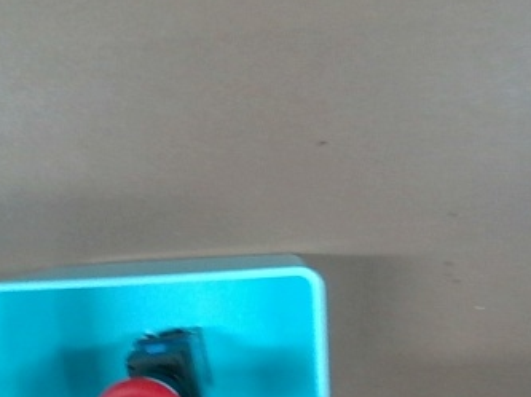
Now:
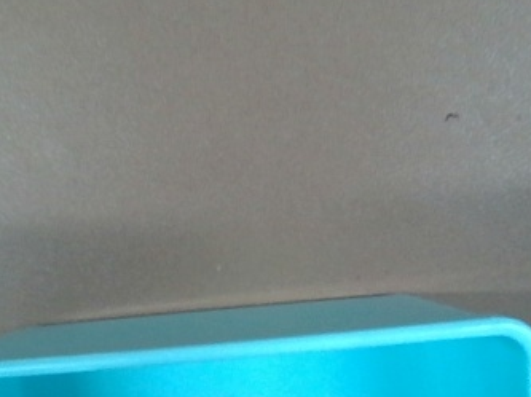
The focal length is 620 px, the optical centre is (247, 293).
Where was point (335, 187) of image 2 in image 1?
[251, 185]
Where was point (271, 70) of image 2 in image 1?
[212, 111]
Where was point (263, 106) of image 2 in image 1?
[207, 133]
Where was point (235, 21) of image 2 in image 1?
[190, 80]
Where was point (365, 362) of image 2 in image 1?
[268, 295]
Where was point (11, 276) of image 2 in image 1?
[49, 234]
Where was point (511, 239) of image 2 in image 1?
[360, 222]
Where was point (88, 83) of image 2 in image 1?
[99, 116]
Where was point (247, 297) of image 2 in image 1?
[196, 252]
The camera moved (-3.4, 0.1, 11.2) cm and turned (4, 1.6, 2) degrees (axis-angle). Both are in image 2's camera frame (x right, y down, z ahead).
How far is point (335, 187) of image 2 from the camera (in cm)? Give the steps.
Match in image 1: (251, 185)
Lens distortion: small
Without the rotation = (251, 185) rotated by (-4, -1.6, -2) degrees = (231, 229)
Parallax in x = 231 - 335 = -104 px
Pixels from centre = 231 - 247 = -16 px
Depth = (focal length · move right - pixels from centre · move ahead) / parallax = (620 · (-3.4) - (-16) · 11.2) / (-104) = (-2108 - (-179.2)) / (-104) = -1928.8 / (-104) = 18.5 cm
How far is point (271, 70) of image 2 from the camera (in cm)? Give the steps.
Match in image 1: (212, 111)
Lens distortion: small
Without the rotation = (212, 111) rotated by (-4, -1.6, -2) degrees = (190, 158)
Parallax in y = 158 - 70 = 88 px
Pixels from centre = 158 - 293 = -135 px
Depth = (focal length · move down - pixels from centre · move ahead) / parallax = (620 · 0.1 - (-135) · 11.2) / 88 = (62 - (-1512)) / 88 = 1574 / 88 = 17.9 cm
